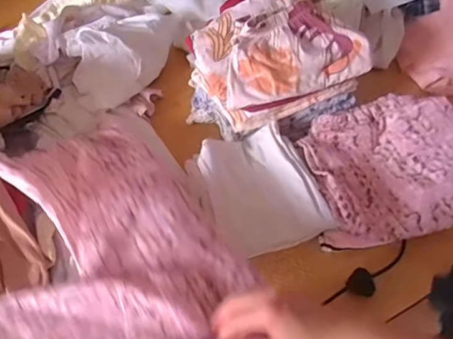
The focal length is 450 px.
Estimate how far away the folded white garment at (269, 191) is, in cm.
72.2
